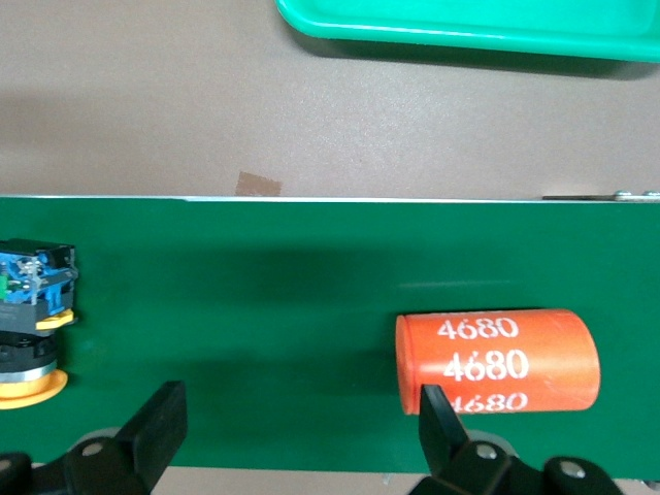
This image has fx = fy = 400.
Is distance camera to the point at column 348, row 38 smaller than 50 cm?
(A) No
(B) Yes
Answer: (B) Yes
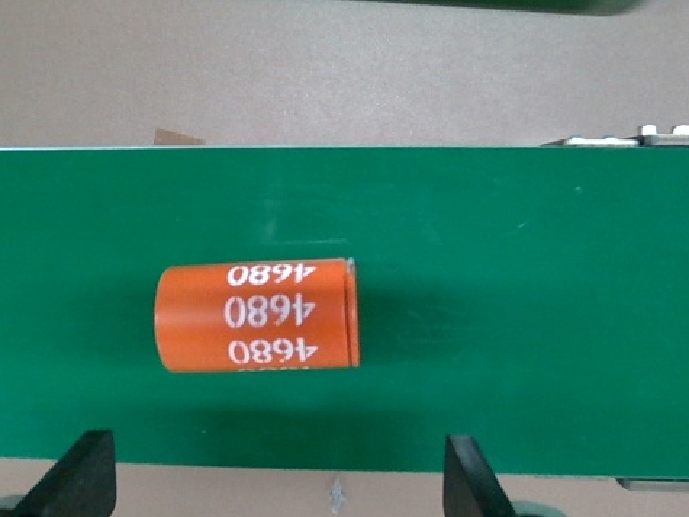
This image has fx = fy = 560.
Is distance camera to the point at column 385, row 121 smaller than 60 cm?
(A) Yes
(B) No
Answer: (A) Yes
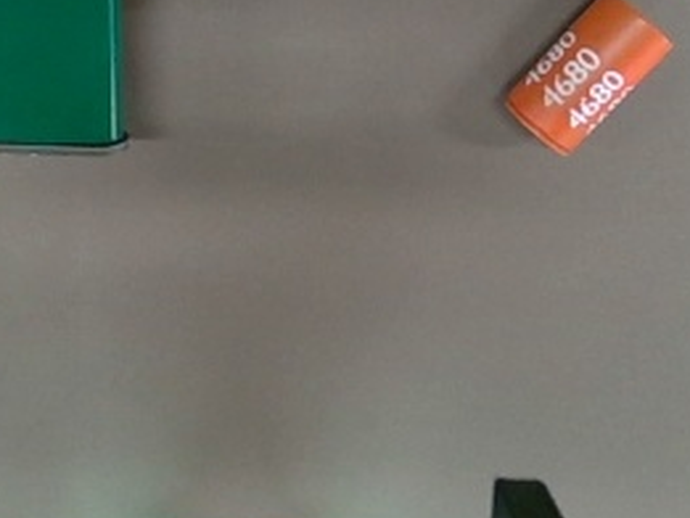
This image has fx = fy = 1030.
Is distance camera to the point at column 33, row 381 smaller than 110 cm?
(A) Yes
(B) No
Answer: (A) Yes
